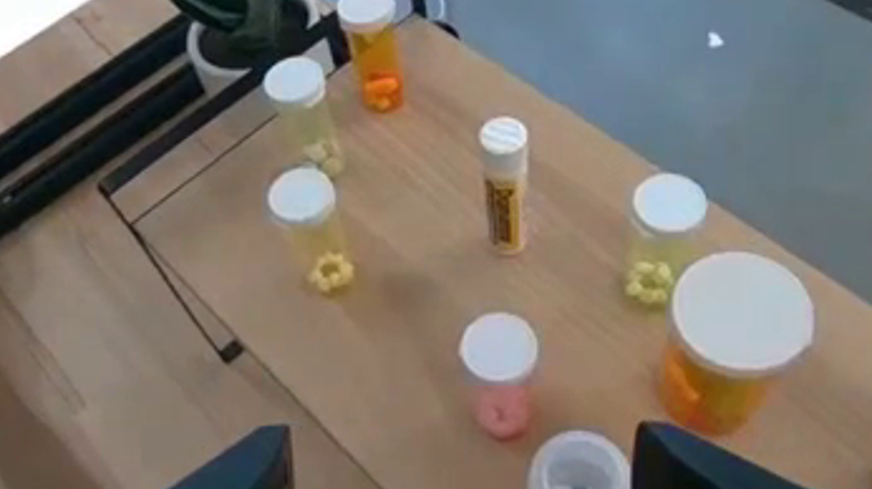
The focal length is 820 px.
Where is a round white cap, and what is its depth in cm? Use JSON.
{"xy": [497, 339], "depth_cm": 28.3}
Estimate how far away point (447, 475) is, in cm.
32.5
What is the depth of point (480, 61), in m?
0.43
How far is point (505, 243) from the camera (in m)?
0.36
